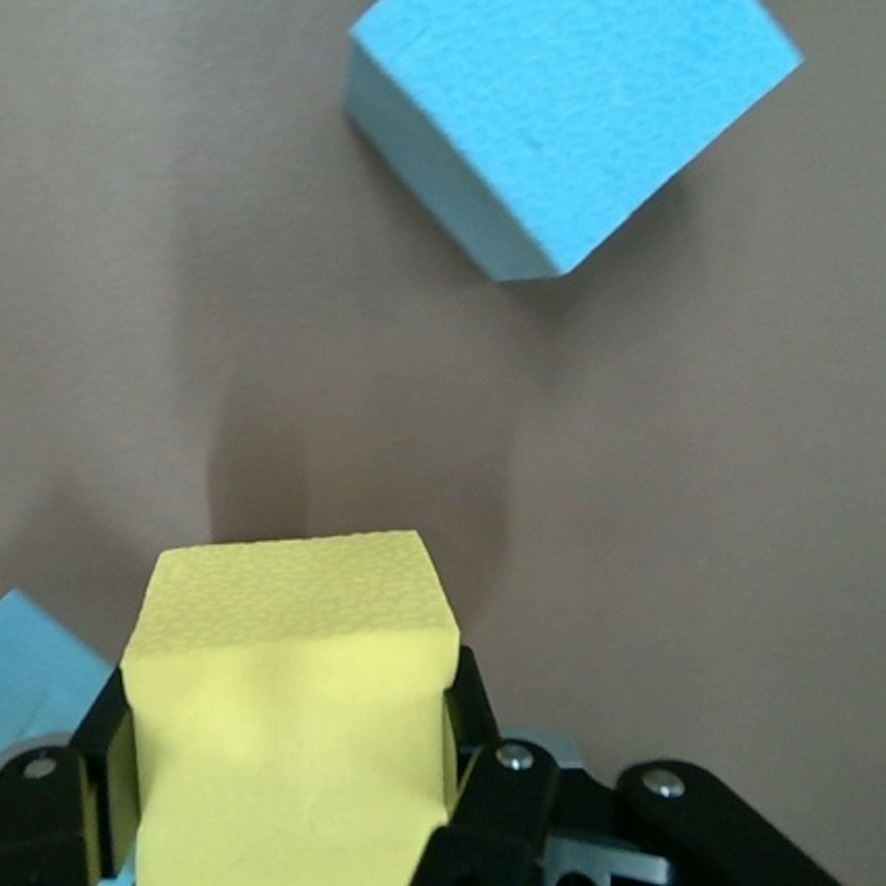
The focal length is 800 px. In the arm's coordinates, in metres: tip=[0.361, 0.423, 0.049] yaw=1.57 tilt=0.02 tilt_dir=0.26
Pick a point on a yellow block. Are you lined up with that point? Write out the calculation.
Yellow block: at (292, 663)
Spot straight below the gripper: (297, 684)
Error right in the image ≈ 0.001 m
Error up in the image ≈ 0.020 m
Image right, in the arm's axes = (cos(yaw), sin(yaw)) = (cos(1.57), sin(1.57)) = (0.001, 1.000)
Image up, in the arm's axes = (-sin(yaw), cos(yaw)) = (-1.000, 0.001)
Move = error right × image right + error up × image up = 0.001 × (0.001, 1.000) + 0.020 × (-1.000, 0.001) = (-0.020, 0.001) m
Target = tip + move = (0.361, 0.423) + (-0.020, 0.001) = (0.341, 0.424) m
Length of the move = √((-0.020)² + 0.001²) = 0.02002 m
Lined up (within 0.02 m)? 0.02002 ≥ 0.02, so no
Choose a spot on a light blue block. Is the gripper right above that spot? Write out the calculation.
Light blue block: at (578, 42)
Spot straight below the gripper: (297, 684)
Error right in the image ≈ 0.053 m
Error up in the image ≈ 0.123 m
Image right, in the arm's axes = (cos(yaw), sin(yaw)) = (cos(1.57), sin(1.57)) = (0.001, 1.000)
Image up, in the arm's axes = (-sin(yaw), cos(yaw)) = (-1.000, 0.001)
Move = error right × image right + error up × image up = 0.053 × (0.001, 1.000) + 0.123 × (-1.000, 0.001) = (-0.123, 0.053) m
Target = tip + move = (0.361, 0.423) + (-0.123, 0.053) = (0.238, 0.476) m
Length of the move = √((-0.123)² + 0.053²) = 0.134 m
Lined up (within 0.02 m)? 0.134 ≥ 0.02, so no
